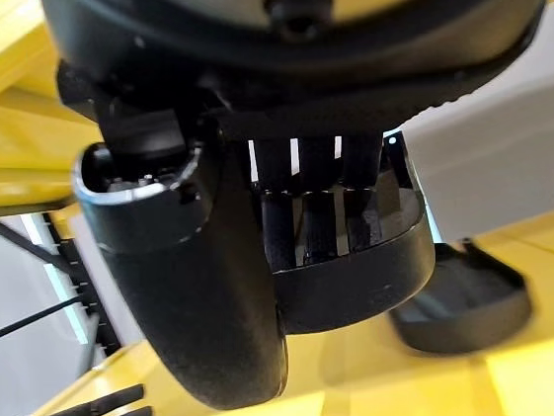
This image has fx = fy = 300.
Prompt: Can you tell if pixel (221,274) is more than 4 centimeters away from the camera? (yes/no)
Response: yes

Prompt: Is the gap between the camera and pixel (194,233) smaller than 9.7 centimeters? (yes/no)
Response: yes

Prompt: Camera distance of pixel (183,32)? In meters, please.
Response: Depth: 0.048 meters.

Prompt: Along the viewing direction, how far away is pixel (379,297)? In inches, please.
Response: Depth: 4.0 inches.

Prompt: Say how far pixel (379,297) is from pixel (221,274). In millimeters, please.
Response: Roughly 62 millimeters.

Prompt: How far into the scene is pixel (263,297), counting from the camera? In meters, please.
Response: About 0.076 meters.

